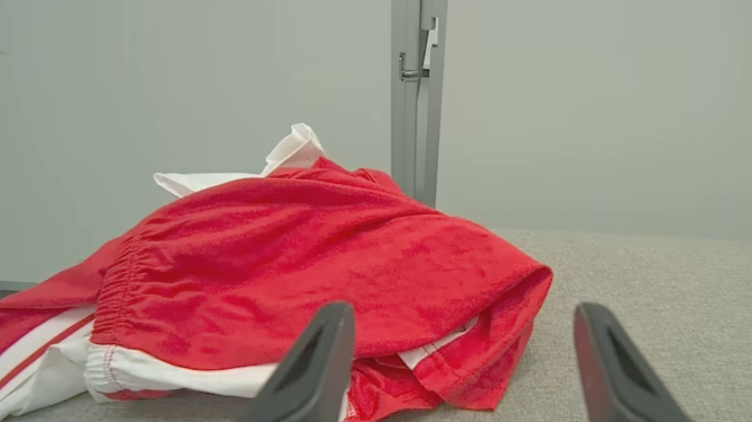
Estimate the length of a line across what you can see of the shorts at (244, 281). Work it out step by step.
Real size ≈ 25.7 cm
Opposite edges: (53, 275), (547, 293)
Size in the image = sqrt((547 - 53)^2 + (293 - 275)^2) = 494 px
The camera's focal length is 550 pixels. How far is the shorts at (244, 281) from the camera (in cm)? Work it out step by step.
Distance = focal length * real size / size in the image = 550 * 25.7 / 494 = 28.6 cm
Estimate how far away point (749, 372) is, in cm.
29.2
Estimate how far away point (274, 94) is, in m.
0.68
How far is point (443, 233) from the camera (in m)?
0.29
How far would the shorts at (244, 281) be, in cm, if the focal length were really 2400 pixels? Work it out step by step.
Distance = focal length * real size / size in the image = 2400 * 25.7 / 494 = 124.9 cm
